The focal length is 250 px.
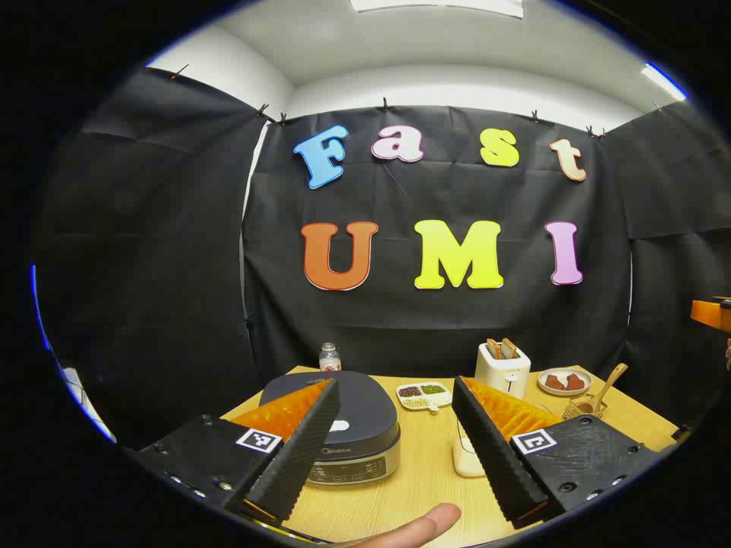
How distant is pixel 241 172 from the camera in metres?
0.97

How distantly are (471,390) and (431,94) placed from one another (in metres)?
1.49

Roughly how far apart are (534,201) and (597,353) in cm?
76.9

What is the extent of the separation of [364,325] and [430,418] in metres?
0.48

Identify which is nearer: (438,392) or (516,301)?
(438,392)

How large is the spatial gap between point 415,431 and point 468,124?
1.31 meters

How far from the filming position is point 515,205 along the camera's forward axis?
0.79 m

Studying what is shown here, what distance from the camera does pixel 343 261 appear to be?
3.078 feet

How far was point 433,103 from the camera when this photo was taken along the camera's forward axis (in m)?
0.94

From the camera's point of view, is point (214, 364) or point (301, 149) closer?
point (214, 364)

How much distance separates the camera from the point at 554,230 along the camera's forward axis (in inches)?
28.39

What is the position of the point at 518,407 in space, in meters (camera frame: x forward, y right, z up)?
(0.079, 0.067, -0.071)

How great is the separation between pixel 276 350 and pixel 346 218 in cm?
70.2

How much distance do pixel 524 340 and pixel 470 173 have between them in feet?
2.55

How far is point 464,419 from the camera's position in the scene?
9.9 centimetres

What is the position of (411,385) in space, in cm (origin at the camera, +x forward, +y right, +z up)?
(65.2, 12.7, -38.2)

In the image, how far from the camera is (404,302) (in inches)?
34.32

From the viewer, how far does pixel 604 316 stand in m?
0.59

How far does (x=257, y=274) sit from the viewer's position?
986 mm

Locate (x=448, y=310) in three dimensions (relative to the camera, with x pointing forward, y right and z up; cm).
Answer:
(82.7, 29.4, -14.9)
